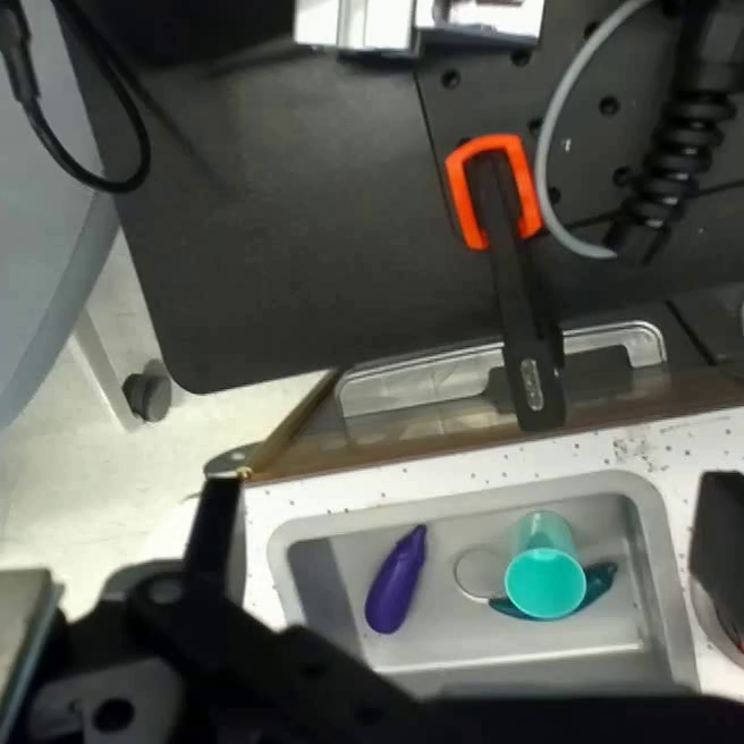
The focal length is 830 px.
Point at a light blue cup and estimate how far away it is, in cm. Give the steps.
Position in the image: (544, 580)
Edges: (505, 577), (575, 556)
Span in the image = √((575 - 505)² + (577 - 556)²) = 73 px
Real span ≈ 4.5 cm
Distance = focal length × real span / span in the image = 830 × 4.5 / 73 = 51.2 cm
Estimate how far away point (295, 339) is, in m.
0.337
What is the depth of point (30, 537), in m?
1.230
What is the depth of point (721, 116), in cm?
25.4
